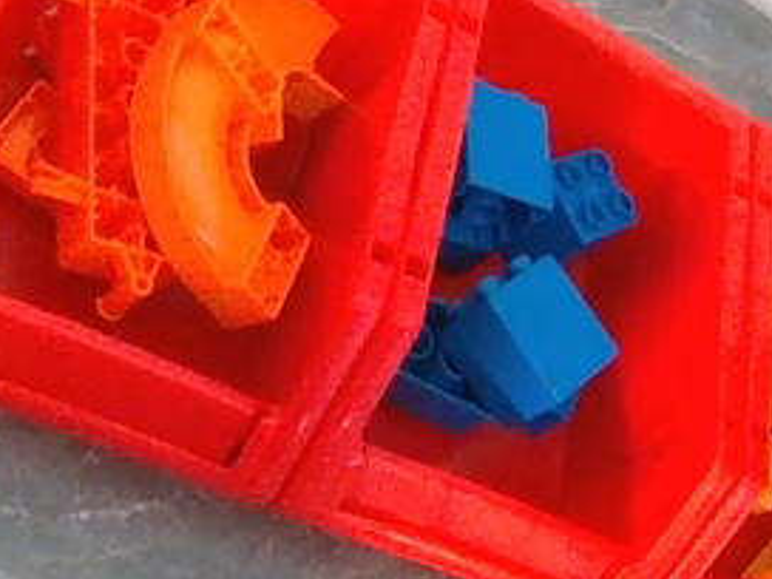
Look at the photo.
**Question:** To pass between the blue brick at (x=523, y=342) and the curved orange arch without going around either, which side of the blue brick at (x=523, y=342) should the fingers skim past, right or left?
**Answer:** Left

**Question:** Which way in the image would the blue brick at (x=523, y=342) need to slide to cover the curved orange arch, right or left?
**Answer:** Left

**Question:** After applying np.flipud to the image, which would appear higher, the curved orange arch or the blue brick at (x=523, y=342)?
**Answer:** The blue brick

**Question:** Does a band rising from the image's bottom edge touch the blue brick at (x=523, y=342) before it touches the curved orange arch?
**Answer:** Yes

